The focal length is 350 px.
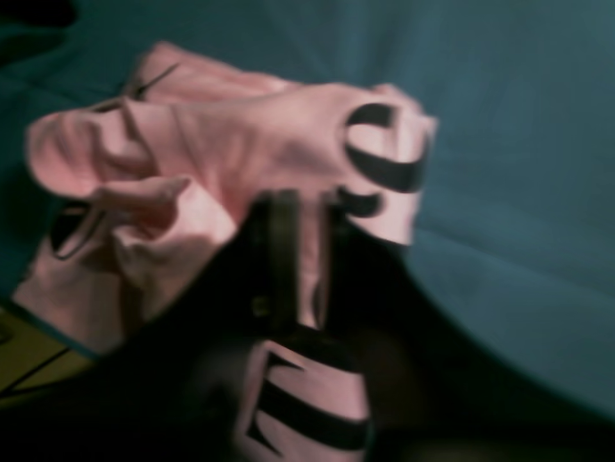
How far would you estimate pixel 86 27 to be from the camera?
30.3 centimetres

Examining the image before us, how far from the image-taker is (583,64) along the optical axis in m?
0.24

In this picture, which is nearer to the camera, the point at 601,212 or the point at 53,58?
the point at 601,212

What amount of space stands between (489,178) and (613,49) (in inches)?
5.21

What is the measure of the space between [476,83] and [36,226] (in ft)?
1.10

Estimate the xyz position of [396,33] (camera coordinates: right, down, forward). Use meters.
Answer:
(0.067, -0.149, 0.265)

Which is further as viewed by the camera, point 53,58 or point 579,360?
point 53,58

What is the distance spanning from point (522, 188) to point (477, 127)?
50 mm

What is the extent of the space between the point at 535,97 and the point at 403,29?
0.346 feet

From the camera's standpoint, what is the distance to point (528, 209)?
0.22m

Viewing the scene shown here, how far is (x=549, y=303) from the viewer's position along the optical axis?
0.21 m

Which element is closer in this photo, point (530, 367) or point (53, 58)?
point (530, 367)

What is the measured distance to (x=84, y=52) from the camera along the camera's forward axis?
0.969ft

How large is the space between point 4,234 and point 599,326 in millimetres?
404

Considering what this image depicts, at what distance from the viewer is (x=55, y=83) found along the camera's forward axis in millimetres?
289

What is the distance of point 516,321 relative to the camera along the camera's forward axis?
0.677ft

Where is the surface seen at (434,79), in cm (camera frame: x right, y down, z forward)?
(9.1, -10.8, 25.1)

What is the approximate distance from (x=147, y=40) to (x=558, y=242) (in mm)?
338

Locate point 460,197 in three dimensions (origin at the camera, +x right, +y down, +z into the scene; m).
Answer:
(0.099, -0.021, 0.227)

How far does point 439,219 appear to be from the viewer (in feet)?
0.74

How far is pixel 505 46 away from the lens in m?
0.25
